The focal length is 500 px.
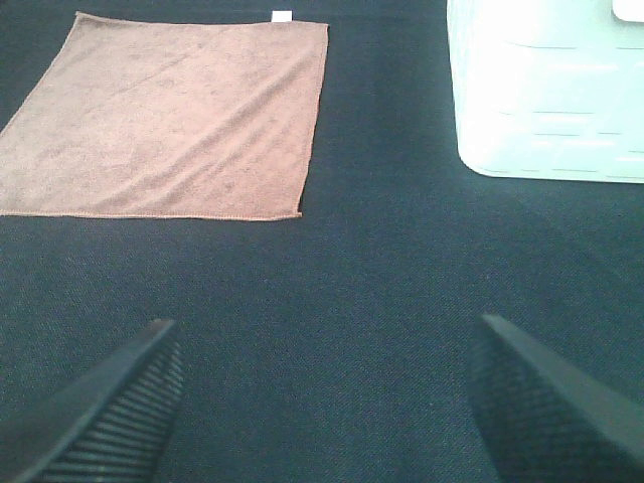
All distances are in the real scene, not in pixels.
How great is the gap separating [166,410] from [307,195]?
36.1 centimetres

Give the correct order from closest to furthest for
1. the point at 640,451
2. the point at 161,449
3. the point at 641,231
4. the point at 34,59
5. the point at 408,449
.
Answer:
the point at 640,451 → the point at 161,449 → the point at 408,449 → the point at 641,231 → the point at 34,59

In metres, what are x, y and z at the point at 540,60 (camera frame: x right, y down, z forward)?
(0.153, -0.114, 0.356)

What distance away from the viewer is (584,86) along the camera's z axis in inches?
14.50

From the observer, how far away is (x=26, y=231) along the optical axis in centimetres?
44.8

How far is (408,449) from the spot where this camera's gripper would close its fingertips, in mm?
243

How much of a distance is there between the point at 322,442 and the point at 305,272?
0.432ft

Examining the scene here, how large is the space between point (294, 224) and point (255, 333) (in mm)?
106

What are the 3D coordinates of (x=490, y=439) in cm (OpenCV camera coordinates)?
(3.6, 4.6, 11.0)

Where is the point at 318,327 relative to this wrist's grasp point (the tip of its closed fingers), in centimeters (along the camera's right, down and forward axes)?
(-0.3, 4.7, 26.1)

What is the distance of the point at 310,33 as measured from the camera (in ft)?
2.040

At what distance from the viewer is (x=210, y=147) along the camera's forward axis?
506 millimetres

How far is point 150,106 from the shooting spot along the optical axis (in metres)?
0.548

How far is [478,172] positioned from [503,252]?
0.291ft

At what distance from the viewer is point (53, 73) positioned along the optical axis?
587mm

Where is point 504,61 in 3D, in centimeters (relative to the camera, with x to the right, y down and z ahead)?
(13.2, -11.8, 36.8)

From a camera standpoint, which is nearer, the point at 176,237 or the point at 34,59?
the point at 176,237

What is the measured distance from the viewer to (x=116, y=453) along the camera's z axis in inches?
3.35

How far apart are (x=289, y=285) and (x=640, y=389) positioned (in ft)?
0.847

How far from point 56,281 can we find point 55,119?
21.1cm

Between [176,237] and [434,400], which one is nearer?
[434,400]

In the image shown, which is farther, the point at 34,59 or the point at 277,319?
the point at 34,59

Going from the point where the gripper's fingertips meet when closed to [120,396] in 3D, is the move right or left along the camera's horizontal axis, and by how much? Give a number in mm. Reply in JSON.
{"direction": "left", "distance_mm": 35}

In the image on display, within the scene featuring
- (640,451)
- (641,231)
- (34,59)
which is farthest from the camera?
(34,59)

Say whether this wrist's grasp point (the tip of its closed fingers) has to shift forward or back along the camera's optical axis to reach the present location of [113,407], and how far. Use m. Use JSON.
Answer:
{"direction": "back", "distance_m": 0.037}

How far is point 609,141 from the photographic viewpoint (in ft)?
1.344

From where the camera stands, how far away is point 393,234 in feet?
1.418
